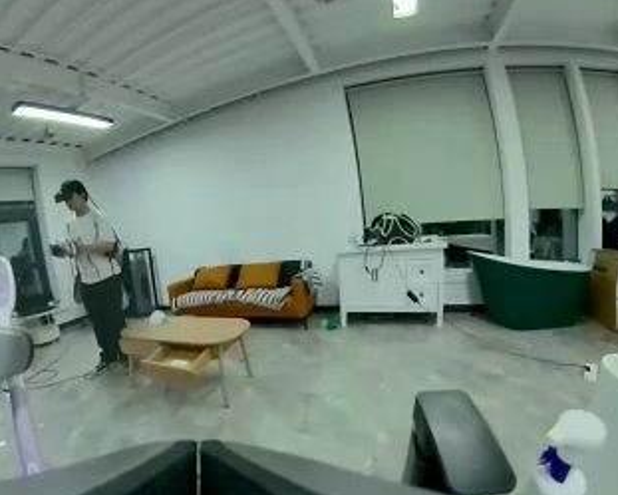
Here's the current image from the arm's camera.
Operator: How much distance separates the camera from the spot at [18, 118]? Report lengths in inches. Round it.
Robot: 91 in
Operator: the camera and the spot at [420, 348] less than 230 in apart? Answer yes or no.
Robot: Yes
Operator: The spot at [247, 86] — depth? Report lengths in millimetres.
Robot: 3293 mm
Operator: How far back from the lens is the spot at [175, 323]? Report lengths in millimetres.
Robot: 1936 mm
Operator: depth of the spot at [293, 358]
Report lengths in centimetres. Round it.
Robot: 232 cm
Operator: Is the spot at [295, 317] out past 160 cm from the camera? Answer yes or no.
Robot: Yes
